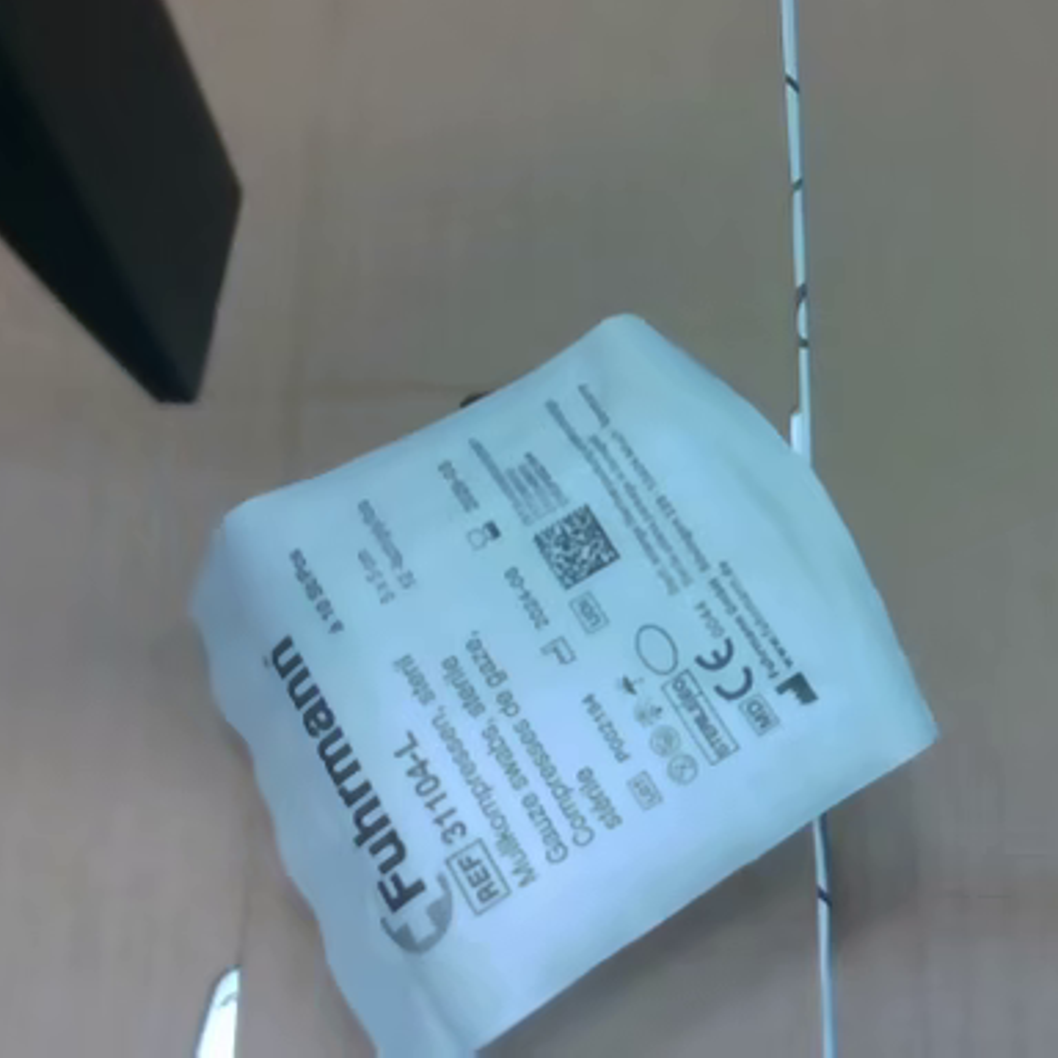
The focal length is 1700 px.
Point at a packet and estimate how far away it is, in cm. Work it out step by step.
Position in the image: (555, 701)
Endpoints: (274, 821), (848, 532)
Size in pixels = sqrt((848 - 274)^2 + (821 - 532)^2) = 643 px
Physical size: about 8.1 cm
Depth = focal length * physical size / size in pixels = 1700 * 8.1 / 643 = 21.4 cm
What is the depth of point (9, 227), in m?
0.098
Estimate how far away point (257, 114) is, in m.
0.270
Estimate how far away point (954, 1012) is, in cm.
22.6
